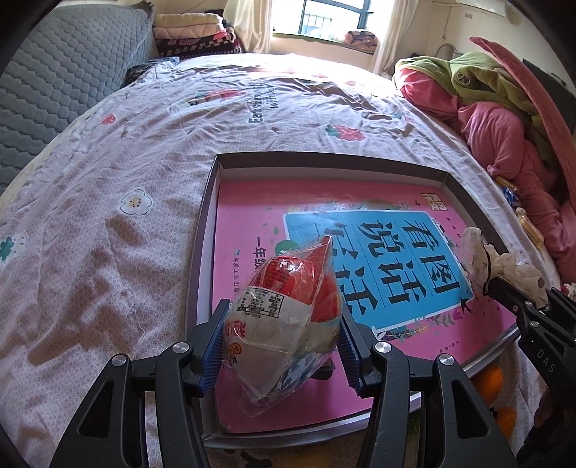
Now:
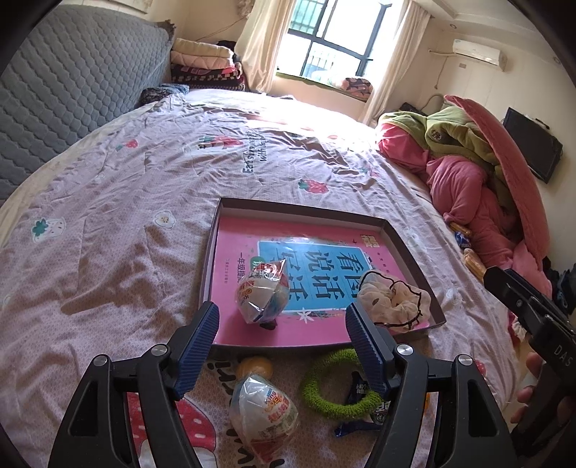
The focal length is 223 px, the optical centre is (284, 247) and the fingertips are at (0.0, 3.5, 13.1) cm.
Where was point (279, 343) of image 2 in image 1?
[336, 410]
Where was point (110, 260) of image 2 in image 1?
[68, 281]
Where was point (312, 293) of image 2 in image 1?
[383, 297]
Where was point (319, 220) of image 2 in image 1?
[366, 174]
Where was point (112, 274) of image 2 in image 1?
[66, 305]
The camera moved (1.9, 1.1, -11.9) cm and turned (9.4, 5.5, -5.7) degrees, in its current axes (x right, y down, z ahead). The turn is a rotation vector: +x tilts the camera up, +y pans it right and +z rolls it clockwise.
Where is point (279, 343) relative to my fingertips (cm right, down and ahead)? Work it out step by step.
In image 1: (336, 410)
Lens distortion: too large to triangulate
Depth by eye: about 21.1 cm
Right of the camera: about -0.5 cm
Down from the camera: about 9.8 cm
From the fingertips = (right, down, depth) - fingertips = (-0.5, 9.8, 21.1) - (0.0, 3.5, 13.1) = (-0.5, 6.3, 8.0) cm
Would the fingertips close on that exact spot? no
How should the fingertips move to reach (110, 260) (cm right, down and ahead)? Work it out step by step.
In image 1: (68, 281)
Lens distortion: too large to triangulate
Depth by eye: about 21.2 cm
Right of the camera: about -21.5 cm
Down from the camera: about 1.7 cm
From the fingertips = (right, down, depth) - fingertips = (-21.5, 1.7, 21.2) - (0.0, 3.5, 13.1) = (-21.5, -1.8, 8.1) cm
Would the fingertips close on that exact spot? no
